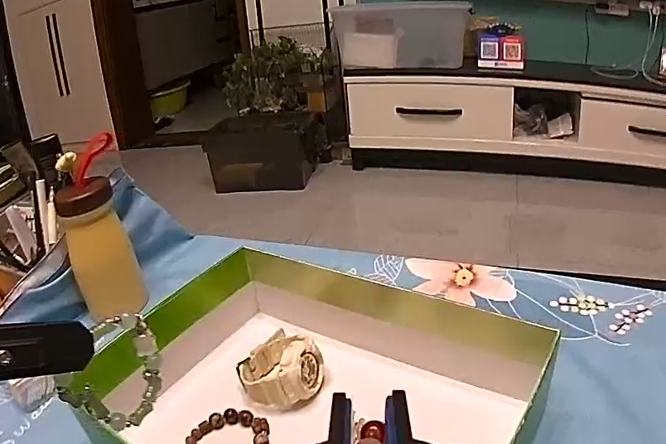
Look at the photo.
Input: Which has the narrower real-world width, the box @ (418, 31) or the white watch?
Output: The white watch
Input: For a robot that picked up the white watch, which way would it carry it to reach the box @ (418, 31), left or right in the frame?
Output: Right
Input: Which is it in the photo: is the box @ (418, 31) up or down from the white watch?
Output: Up
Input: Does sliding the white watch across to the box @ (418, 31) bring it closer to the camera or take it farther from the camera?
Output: Farther
